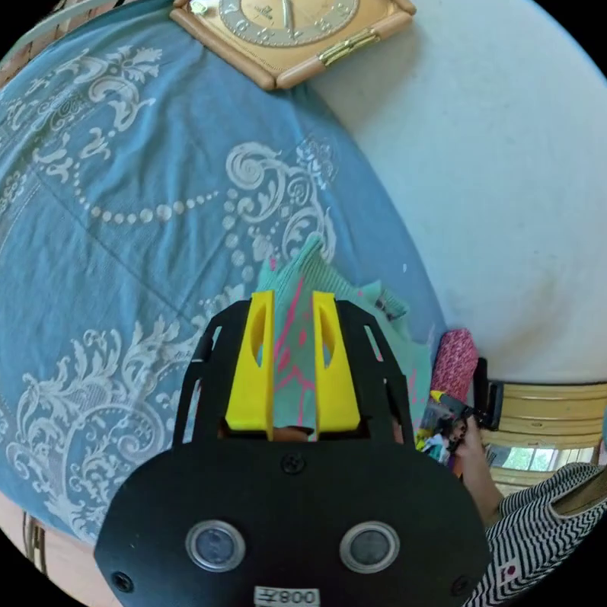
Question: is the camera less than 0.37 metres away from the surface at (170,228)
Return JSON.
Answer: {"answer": true}

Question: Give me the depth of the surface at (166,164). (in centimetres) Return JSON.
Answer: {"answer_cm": 23.3}

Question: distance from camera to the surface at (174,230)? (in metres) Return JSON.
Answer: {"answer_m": 0.251}

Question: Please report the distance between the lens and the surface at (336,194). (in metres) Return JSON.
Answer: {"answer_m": 0.471}

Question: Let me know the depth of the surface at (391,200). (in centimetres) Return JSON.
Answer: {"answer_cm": 67.2}

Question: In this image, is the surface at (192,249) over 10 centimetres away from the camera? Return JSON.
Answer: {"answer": true}

